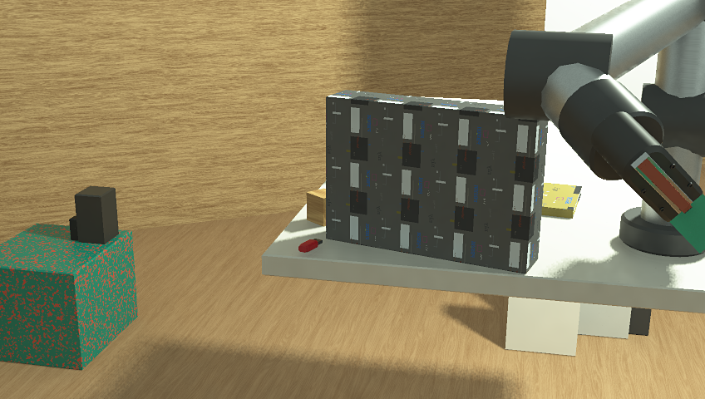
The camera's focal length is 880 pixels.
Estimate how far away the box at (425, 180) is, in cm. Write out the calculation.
True span ≈ 28.4 cm
Edge pixels: (326, 171), (542, 192)
Span in the image = √((542 − 326)² + (192 − 171)²) = 217 px
Depth = focal length × true span / span in the image = 880 × 28.4 / 217 = 115.2 cm
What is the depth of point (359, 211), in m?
1.171
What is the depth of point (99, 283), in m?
2.704
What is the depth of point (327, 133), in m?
1.161
